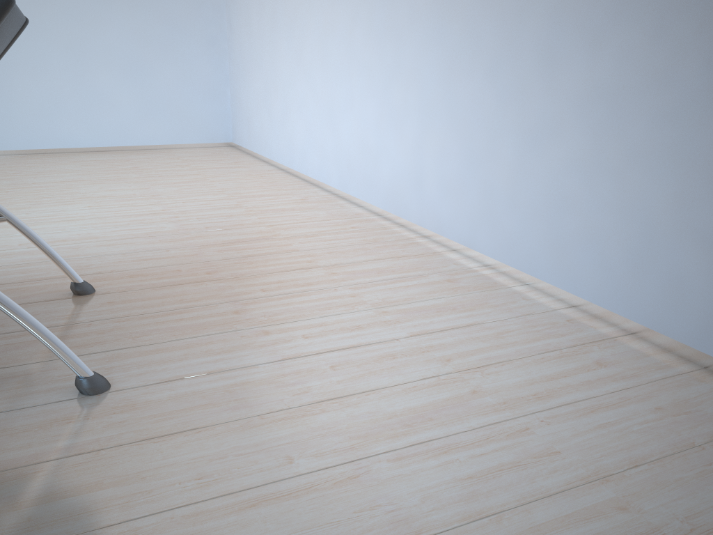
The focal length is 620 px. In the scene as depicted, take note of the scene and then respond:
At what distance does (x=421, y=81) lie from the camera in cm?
287

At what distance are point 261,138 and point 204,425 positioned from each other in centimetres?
426

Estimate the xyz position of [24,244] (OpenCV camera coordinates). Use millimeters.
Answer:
(-1495, -102, 2782)

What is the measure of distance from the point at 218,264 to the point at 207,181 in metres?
2.00

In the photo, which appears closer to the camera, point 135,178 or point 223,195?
point 223,195

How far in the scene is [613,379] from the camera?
1.63 metres

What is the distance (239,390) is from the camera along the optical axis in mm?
1552

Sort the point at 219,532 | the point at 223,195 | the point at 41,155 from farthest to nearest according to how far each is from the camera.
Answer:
the point at 41,155, the point at 223,195, the point at 219,532

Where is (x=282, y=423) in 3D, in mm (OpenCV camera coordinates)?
(-170, 356, 1412)

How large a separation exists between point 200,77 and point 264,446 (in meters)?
5.38

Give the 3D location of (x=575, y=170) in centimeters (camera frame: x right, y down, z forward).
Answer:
(73, -32, 206)

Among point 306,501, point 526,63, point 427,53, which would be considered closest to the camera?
point 306,501

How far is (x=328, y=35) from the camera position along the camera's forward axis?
3.78 metres

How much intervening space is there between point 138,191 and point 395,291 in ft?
7.84

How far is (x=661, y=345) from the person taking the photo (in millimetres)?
1828

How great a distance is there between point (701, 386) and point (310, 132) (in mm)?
3166

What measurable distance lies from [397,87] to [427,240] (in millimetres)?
794

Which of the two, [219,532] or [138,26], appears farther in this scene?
[138,26]

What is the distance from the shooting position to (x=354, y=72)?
352cm

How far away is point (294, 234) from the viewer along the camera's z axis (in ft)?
9.90

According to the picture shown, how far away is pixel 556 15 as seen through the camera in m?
2.05

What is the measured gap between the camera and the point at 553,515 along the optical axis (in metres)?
1.13

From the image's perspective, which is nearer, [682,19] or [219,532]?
[219,532]
